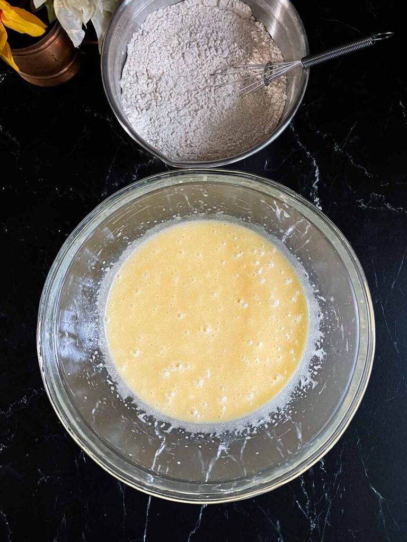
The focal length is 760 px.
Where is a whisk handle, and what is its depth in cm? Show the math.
Position in the image: (343, 49)
Endpoints: (301, 63), (393, 33)
Span in the image = √((393 - 301)² + (63 - 33)²) = 97 px
Real span ≈ 7.7 cm
Depth = focal length · real span / span in the image = 760 · 7.7 / 97 = 60.3 cm
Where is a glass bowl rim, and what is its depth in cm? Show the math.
Position in the image: (362, 307)
Endpoints: (104, 201), (313, 464)
Span in the image = √((313 - 104)² + (464 - 201)²) = 336 px
Real span ≈ 28.2 cm
Depth = focal length · real span / span in the image = 760 · 28.2 / 336 = 63.8 cm
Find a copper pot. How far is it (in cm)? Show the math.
Position in the image: (49, 59)
Endpoints: (19, 71), (74, 48)
Span in the image = √((74 - 19)² + (71 - 48)²) = 60 px
Real span ≈ 5.0 cm
Depth = focal length · real span / span in the image = 760 · 5.0 / 60 = 63.3 cm
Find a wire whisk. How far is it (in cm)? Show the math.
Position in the image: (285, 68)
Endpoints: (215, 86), (392, 34)
Span in the image = √((392 - 215)² + (86 - 34)²) = 184 px
Real span ≈ 15.2 cm
Depth = focal length · real span / span in the image = 760 · 15.2 / 184 = 62.8 cm
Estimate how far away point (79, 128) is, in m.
0.690
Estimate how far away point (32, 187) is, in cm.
69.1
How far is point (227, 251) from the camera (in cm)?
67.2
